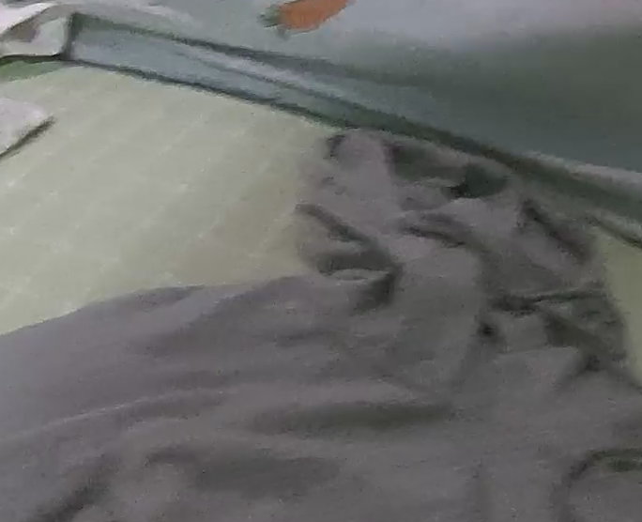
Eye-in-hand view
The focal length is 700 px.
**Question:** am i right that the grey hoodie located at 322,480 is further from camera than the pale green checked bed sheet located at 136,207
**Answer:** No.

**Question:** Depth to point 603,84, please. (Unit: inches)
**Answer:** About 19.0 inches.

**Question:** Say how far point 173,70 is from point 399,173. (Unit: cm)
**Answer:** About 24.8 centimetres.

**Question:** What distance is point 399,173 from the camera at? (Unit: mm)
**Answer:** About 521 millimetres.

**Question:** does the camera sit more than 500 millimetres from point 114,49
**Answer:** Yes.

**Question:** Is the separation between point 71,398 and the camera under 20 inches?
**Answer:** Yes.

